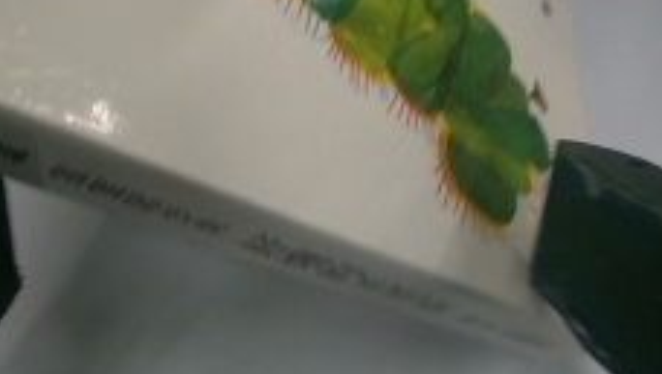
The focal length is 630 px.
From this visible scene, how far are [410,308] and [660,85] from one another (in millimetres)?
114

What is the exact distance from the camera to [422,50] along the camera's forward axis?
9.6cm

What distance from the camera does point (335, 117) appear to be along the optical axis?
8.2 centimetres

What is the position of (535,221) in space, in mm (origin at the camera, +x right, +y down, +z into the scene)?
(31, 5, 105)

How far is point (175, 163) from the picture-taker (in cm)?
6.5

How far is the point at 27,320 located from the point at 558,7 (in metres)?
0.12

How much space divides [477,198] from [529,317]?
20mm

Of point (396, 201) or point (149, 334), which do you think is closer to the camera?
point (396, 201)

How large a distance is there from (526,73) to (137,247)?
7.8cm

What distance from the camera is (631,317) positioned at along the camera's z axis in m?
0.08

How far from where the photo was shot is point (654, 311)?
0.262 ft

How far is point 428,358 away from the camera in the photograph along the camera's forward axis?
0.408 ft

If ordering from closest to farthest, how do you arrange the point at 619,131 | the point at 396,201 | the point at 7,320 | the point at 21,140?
the point at 21,140, the point at 396,201, the point at 7,320, the point at 619,131

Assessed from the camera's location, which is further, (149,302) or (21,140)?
(149,302)

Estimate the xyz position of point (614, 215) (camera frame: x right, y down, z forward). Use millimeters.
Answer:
(35, 4, 84)

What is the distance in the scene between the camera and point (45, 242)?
11.5cm

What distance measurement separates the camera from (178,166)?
65 millimetres

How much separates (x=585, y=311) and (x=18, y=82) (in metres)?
0.08

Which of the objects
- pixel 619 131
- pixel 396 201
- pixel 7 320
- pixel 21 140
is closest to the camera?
pixel 21 140

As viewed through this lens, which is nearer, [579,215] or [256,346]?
[579,215]

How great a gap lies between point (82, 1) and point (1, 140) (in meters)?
0.02

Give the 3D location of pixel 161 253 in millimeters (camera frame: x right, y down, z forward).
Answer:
(-33, 13, 120)

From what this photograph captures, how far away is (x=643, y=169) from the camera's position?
0.295 ft
